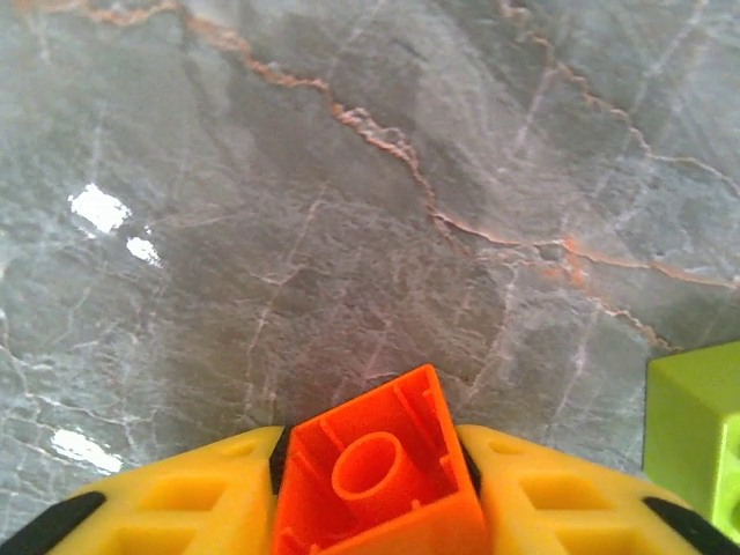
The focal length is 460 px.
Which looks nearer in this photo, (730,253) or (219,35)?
(219,35)

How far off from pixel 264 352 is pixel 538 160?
0.059 m

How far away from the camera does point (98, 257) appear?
0.075 meters

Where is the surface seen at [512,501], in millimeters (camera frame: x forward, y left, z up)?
(62, -20, -30)

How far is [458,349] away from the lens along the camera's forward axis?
88 millimetres

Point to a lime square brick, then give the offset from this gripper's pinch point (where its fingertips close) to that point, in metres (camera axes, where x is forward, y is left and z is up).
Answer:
(701, 434), offset (-0.012, -0.060, 0.007)

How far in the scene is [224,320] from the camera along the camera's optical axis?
0.267ft

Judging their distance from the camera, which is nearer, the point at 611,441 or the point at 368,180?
the point at 368,180

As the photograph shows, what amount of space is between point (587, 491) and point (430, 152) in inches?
2.24

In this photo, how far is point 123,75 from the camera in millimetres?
66

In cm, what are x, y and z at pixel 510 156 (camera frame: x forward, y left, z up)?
(7.5, -2.4, 2.0)

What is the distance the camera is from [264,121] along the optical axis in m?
0.070

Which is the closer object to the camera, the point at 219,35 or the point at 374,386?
the point at 219,35

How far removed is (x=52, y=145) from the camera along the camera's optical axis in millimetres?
69

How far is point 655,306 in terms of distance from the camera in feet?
0.289

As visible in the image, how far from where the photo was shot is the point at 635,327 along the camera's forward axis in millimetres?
89

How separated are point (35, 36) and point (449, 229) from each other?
0.223 ft

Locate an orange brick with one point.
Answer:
(382,481)

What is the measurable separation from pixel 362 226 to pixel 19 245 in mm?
56
